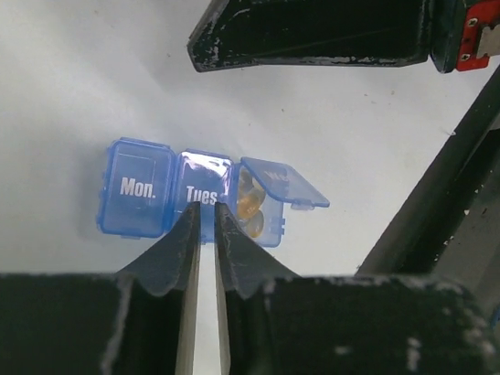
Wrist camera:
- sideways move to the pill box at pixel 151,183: Left 2.3 centimetres
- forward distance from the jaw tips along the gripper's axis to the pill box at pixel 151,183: 0.5 centimetres
